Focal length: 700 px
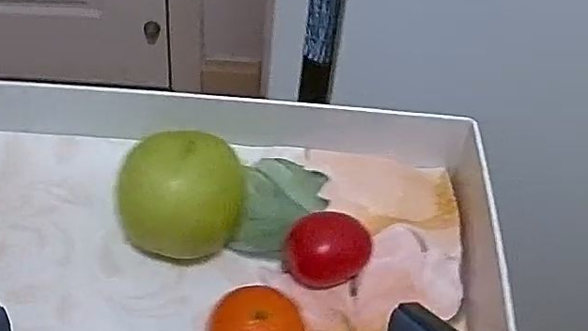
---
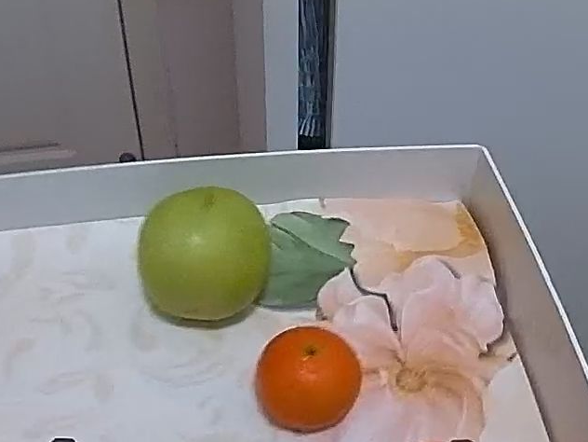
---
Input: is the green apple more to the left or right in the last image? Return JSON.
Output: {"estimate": "left"}
